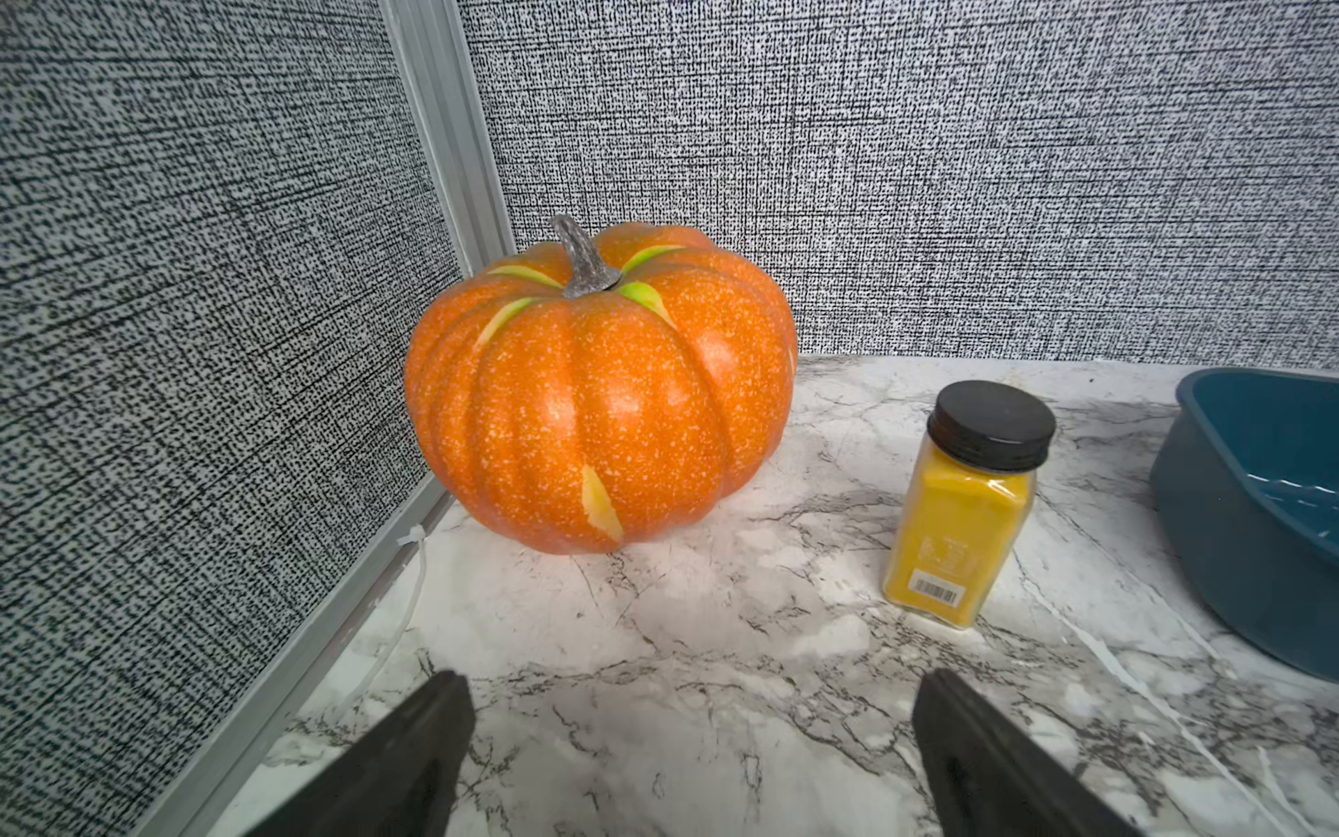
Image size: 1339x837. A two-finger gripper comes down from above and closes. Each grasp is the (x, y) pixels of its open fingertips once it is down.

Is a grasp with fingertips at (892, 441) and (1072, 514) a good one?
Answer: Yes

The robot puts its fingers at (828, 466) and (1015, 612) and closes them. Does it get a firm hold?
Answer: No

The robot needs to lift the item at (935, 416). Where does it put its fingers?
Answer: [[890, 451], [1062, 494]]

